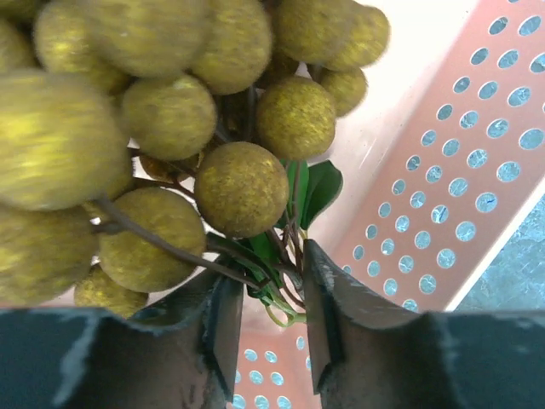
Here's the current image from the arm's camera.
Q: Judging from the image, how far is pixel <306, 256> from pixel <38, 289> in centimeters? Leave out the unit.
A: 8.1
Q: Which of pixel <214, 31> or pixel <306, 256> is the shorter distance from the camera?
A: pixel <214, 31>
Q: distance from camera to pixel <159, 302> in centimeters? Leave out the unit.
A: 8.1
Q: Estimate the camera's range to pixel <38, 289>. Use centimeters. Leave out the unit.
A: 7.1
